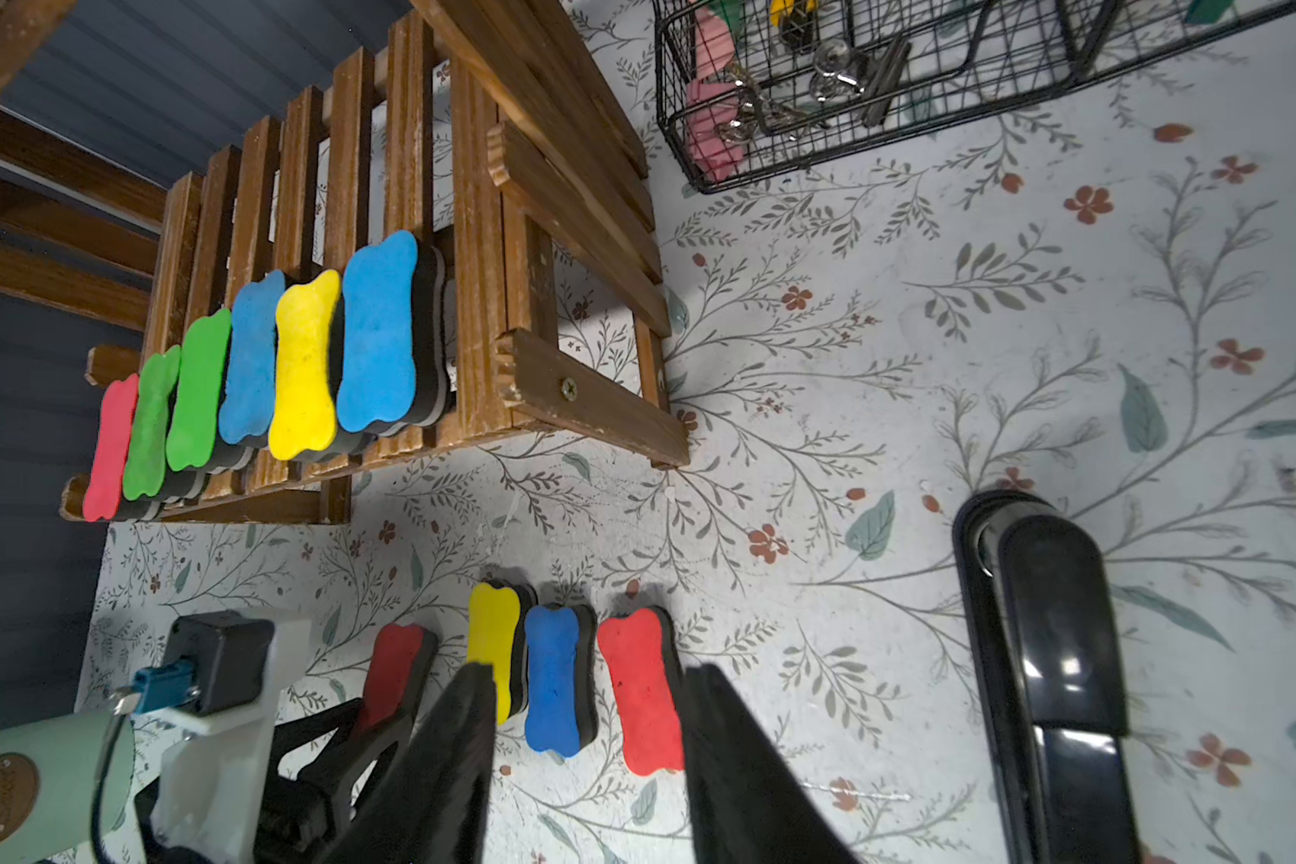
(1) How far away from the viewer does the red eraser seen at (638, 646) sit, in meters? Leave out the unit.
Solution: 0.272
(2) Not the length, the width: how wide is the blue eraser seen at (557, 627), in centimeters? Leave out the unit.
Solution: 3.6
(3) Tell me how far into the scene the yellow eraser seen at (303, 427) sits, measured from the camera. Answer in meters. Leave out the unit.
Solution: 0.201
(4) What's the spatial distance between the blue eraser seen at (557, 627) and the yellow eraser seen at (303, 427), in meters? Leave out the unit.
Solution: 0.173
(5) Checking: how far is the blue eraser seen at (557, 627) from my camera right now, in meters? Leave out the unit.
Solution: 0.295
